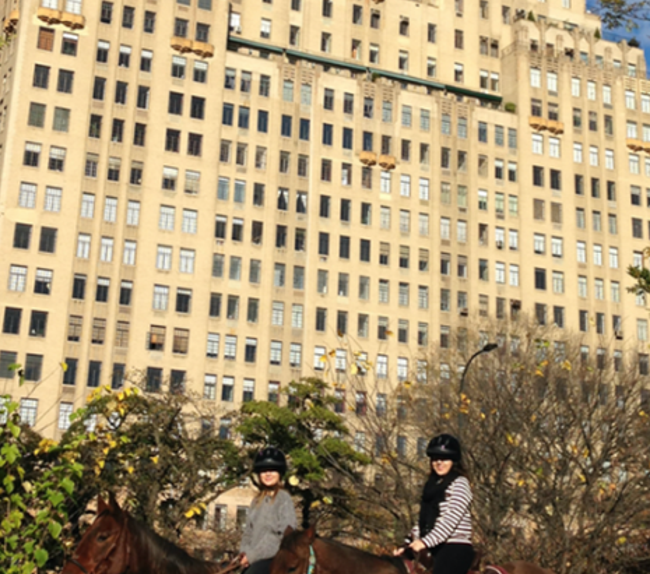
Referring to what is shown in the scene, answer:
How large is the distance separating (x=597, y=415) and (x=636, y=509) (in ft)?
30.4

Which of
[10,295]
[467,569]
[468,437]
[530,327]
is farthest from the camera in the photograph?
[10,295]

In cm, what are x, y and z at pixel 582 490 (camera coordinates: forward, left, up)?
(2720, -712, -564)

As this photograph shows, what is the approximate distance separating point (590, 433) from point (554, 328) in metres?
47.1

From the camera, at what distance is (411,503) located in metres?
26.6

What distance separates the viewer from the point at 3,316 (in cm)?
7923

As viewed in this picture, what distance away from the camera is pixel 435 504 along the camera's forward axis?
10.8 meters

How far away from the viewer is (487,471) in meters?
27.1

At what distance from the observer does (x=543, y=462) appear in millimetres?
26886

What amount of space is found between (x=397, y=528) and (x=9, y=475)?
15.7 meters

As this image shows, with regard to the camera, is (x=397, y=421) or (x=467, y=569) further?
(x=397, y=421)

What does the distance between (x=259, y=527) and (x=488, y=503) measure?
51.9 feet

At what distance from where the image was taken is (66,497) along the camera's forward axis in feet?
44.4

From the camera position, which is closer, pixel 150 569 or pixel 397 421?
pixel 150 569

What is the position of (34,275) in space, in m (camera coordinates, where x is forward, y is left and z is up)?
(81.54, 23.03, 0.79)

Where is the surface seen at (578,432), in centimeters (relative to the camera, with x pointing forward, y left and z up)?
(2982, -764, -438)

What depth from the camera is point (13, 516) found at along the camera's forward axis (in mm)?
12040

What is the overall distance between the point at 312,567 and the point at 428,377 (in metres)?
36.0

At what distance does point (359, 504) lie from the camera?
35185 millimetres

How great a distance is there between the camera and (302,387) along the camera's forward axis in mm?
49999

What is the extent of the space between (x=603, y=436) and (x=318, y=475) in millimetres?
16098

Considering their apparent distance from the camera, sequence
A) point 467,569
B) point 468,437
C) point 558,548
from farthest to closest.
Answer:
point 468,437, point 558,548, point 467,569

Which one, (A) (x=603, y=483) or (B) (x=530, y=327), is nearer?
(A) (x=603, y=483)
